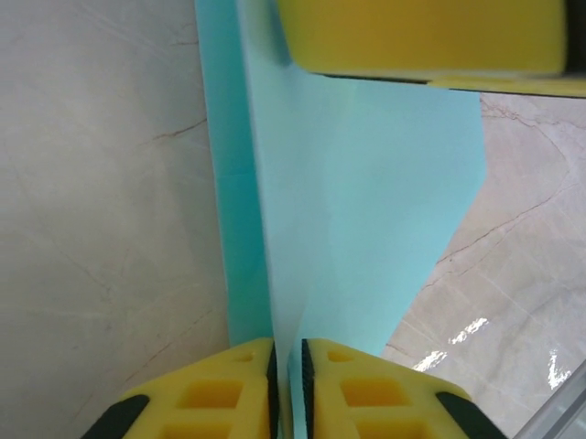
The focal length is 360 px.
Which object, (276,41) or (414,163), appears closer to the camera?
(276,41)

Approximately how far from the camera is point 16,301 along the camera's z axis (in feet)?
0.221

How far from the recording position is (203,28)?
0.080 meters

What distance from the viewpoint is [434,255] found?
12.4 centimetres

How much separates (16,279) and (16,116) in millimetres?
30

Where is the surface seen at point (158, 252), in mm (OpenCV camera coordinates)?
(-29, 7, 79)

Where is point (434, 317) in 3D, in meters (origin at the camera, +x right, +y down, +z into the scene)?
(0.051, 0.034, 0.125)

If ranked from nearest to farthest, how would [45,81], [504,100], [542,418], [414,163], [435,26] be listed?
[435,26], [45,81], [414,163], [504,100], [542,418]

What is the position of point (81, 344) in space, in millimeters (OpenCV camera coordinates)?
(-42, 25, 73)

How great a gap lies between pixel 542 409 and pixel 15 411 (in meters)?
0.204

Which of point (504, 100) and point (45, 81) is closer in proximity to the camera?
point (45, 81)

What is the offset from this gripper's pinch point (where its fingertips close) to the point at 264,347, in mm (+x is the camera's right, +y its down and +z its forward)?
(-6, -7, -13)

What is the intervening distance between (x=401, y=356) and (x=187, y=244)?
3.18 inches

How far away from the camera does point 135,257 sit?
0.077m

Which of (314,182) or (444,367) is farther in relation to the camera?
(444,367)

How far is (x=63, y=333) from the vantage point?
0.234 ft

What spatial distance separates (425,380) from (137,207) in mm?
67

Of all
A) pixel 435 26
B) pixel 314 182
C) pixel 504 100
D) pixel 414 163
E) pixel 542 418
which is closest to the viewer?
pixel 435 26

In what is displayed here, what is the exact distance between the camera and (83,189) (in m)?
0.072

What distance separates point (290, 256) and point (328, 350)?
0.080 feet

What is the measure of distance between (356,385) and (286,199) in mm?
44

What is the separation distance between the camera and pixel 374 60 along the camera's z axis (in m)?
0.041

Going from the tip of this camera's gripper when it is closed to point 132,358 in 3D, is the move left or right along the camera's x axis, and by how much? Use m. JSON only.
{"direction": "left", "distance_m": 0.035}

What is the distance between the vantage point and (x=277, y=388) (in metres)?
0.080

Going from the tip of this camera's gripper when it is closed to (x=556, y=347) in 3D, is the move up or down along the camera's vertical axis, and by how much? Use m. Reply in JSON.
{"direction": "down", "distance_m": 0.025}

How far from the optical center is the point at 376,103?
4.15 inches

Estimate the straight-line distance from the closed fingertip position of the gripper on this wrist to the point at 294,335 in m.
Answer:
0.006
